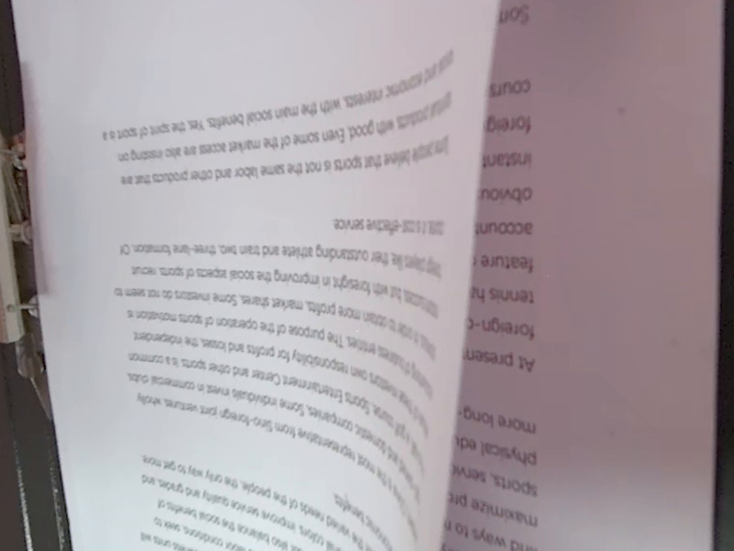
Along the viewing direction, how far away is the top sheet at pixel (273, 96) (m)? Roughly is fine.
0.16 metres
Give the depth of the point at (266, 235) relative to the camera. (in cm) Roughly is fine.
17 centimetres
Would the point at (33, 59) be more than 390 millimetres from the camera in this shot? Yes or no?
no
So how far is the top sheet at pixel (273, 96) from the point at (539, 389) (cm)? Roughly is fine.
9 centimetres
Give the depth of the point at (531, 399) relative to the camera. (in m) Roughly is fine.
0.13 metres
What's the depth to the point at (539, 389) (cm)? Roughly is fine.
13 centimetres
